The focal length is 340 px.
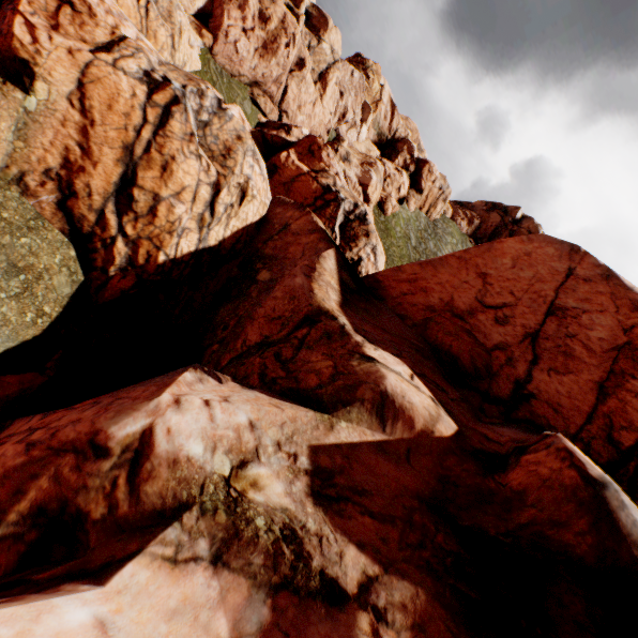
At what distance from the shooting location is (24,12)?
11.1 meters

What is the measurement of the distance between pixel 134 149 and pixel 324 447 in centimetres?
1270

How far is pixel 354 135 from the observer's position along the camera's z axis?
40.3 metres

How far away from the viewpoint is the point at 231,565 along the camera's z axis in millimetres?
5620

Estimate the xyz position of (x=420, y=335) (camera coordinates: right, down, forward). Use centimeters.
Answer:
(580, 93, 1969)

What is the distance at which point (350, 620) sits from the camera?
5.47m

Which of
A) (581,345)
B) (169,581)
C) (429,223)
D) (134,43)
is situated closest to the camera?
(169,581)

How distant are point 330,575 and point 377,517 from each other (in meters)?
1.91

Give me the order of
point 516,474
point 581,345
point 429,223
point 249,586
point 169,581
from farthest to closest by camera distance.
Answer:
point 429,223
point 581,345
point 516,474
point 249,586
point 169,581

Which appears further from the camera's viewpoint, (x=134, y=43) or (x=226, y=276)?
(x=226, y=276)

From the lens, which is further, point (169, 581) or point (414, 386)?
point (414, 386)

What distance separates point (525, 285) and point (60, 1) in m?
23.7

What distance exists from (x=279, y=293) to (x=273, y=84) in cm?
2062

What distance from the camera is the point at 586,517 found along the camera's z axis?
744 cm

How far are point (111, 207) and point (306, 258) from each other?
8.45m

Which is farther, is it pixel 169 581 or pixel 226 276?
pixel 226 276

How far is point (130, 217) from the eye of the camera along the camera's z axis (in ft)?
42.9

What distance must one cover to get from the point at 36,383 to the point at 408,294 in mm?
17738

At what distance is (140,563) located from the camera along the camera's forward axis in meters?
4.99

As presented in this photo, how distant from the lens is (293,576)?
18.8ft

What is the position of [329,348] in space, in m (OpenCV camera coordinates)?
(0.35, 0.99, 11.68)

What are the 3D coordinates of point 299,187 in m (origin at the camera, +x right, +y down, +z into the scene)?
(-1.31, -8.67, 22.47)

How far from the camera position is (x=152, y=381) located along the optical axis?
8.05 m
